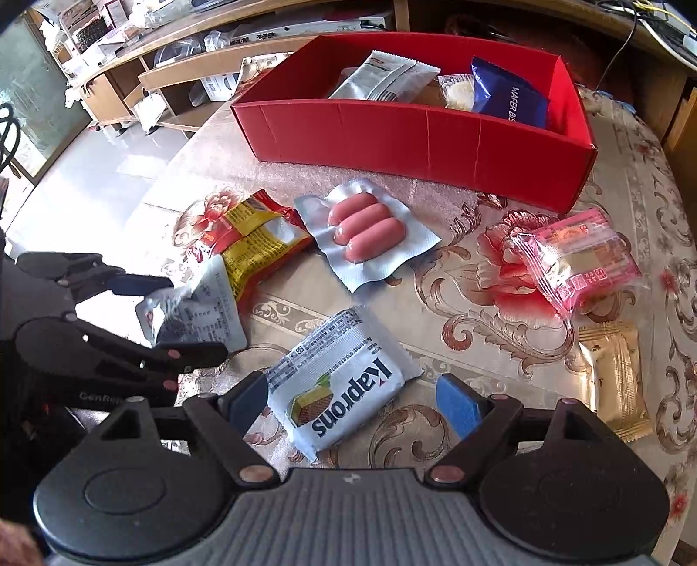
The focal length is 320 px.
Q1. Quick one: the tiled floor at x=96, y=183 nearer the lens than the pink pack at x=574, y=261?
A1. No

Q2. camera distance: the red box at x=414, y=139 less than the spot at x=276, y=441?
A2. No

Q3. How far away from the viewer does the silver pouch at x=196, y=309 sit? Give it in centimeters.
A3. Roughly 19.8 centimeters

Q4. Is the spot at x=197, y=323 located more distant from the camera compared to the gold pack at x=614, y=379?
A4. Yes

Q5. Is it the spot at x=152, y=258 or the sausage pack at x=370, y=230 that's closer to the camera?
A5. The sausage pack at x=370, y=230

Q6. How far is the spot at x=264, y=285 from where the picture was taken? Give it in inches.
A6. Roughly 8.7 inches

